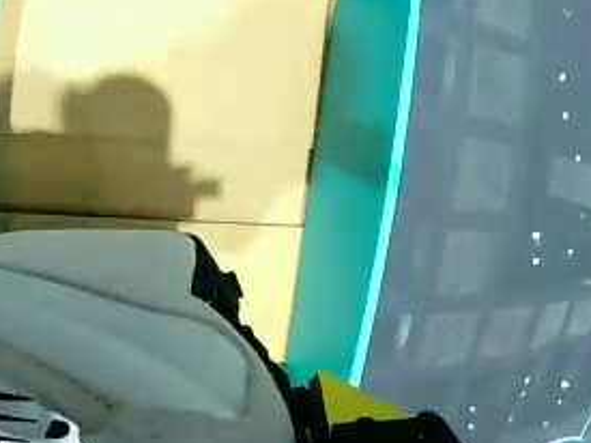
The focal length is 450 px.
What's the camera's distance to the spot at [540, 26]?
A: 0.428 m
B: 0.173 m
C: 0.272 m
D: 0.672 m
Answer:
A
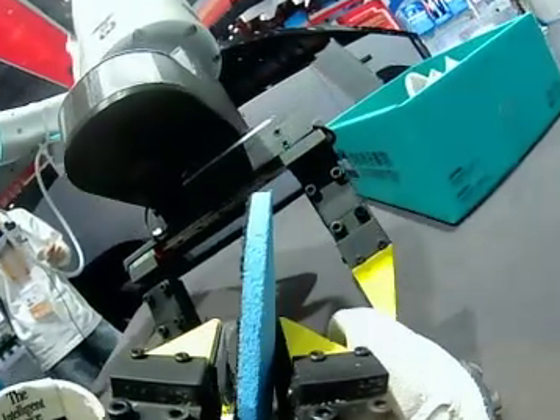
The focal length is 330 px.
What's the camera's distance to the spot at [147, 135]?
A: 0.126 m
B: 0.089 m
Answer:
A
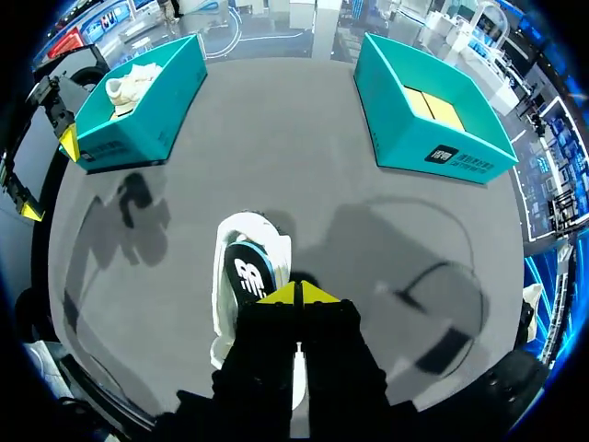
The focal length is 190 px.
What's the camera's distance to the spot at [338, 257]?
A: 0.283 m
B: 0.150 m
C: 0.534 m
Answer:
A
